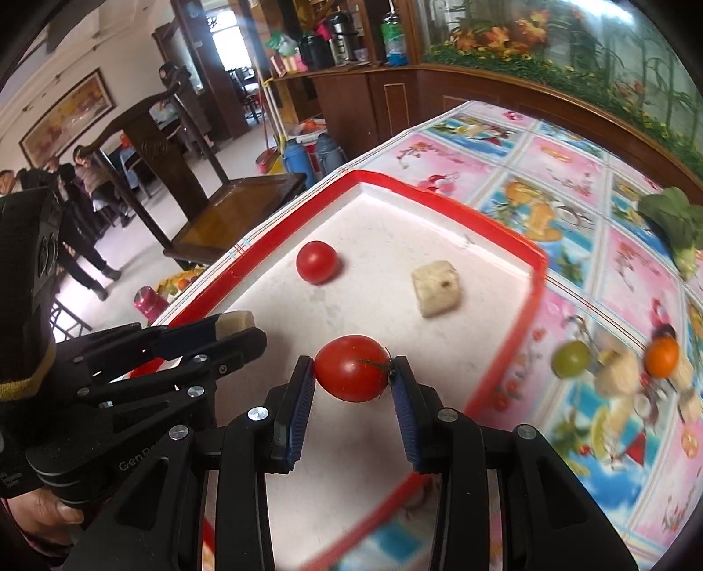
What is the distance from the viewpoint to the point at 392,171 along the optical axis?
28.6cm

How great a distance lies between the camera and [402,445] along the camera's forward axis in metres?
0.135

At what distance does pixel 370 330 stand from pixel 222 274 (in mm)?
126

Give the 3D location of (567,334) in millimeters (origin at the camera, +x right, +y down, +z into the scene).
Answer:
(159, 30, 147)

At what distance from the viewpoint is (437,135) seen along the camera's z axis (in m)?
0.322

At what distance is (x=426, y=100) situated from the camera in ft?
3.346

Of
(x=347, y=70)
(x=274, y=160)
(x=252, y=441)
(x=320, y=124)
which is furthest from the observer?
(x=274, y=160)

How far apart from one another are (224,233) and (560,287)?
80.4 centimetres

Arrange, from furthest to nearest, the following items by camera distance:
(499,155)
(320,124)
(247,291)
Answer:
(320,124) > (499,155) > (247,291)

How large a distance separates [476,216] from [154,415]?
8.93 inches

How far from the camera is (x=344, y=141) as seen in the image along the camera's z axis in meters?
1.430

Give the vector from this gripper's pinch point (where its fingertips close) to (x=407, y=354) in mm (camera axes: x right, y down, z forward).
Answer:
(36, 3, 37)

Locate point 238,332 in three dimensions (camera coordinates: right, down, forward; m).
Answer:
(-0.063, 0.022, 0.143)

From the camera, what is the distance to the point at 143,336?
12.6 centimetres

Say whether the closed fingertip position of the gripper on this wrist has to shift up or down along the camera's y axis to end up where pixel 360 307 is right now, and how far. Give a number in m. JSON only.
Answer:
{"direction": "up", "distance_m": 0.026}

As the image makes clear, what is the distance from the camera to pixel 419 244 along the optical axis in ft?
0.709

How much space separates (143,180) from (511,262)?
3.801 m

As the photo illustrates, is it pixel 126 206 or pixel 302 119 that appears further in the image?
pixel 126 206

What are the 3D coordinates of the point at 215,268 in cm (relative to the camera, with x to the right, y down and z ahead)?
(-12.9, -2.4, 23.9)

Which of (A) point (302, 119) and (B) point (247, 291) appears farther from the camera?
(A) point (302, 119)

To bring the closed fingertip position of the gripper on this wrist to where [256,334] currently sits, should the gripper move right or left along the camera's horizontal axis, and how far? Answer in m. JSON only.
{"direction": "left", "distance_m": 0.055}

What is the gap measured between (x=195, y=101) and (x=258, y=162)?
69.65 inches

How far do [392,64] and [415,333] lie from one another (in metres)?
1.361

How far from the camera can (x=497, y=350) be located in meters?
0.155

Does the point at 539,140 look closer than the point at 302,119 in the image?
Yes

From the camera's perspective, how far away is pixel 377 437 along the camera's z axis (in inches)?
5.52

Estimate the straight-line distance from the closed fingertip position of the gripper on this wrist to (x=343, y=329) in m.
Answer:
0.058
